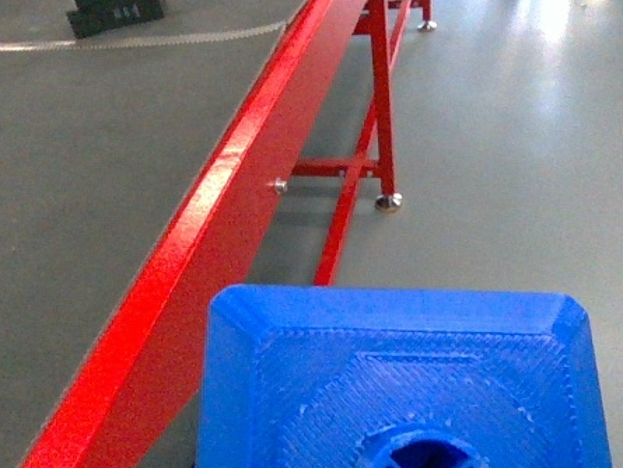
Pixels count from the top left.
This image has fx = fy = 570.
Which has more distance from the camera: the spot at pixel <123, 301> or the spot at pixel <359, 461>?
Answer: spot at pixel <123, 301>
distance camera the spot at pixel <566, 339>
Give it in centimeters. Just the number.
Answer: 6.4
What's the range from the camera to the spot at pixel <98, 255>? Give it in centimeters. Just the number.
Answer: 46.6
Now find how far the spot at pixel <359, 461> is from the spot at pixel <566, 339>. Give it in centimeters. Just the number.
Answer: 2.7
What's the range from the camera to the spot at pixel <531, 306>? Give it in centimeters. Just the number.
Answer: 6.7
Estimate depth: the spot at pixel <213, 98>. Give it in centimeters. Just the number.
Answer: 65.6
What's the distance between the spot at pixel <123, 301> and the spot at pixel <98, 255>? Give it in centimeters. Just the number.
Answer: 6.9
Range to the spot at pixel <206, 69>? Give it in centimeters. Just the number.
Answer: 72.4
